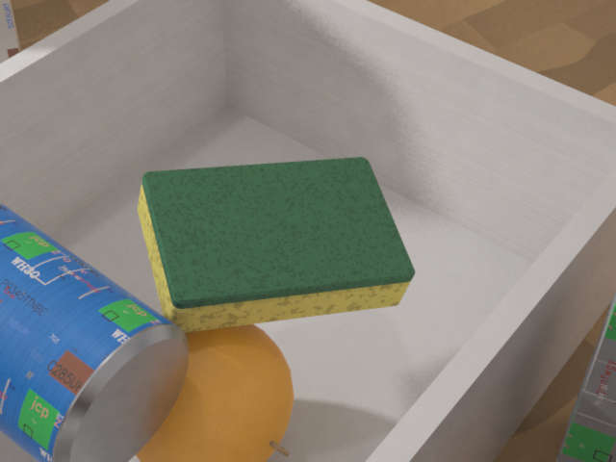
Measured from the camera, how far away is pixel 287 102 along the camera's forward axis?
0.655 metres

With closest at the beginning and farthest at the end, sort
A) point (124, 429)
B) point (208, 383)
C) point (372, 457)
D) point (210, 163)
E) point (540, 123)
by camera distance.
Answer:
point (372, 457) < point (124, 429) < point (208, 383) < point (540, 123) < point (210, 163)

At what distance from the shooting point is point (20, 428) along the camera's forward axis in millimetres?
379

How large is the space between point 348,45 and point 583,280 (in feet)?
0.666

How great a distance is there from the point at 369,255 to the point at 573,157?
142 millimetres

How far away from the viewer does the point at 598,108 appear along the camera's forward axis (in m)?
0.514

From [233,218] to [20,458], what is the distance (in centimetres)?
16.2

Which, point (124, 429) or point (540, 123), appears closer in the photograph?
point (124, 429)

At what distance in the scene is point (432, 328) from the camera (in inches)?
22.03

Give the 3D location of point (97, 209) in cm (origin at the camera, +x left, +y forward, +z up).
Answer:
(12.9, 62.0, 1.3)

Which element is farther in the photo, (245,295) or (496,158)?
(496,158)

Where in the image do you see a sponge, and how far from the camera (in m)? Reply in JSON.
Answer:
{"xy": [270, 242], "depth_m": 0.456}

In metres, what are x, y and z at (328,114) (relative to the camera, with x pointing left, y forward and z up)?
(-0.013, 0.636, 0.074)

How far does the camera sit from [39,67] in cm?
53.4

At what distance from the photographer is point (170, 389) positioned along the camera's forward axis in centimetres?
41.7

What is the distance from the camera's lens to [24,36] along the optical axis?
756 mm

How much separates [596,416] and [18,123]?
1.080 feet

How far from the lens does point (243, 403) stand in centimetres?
43.7
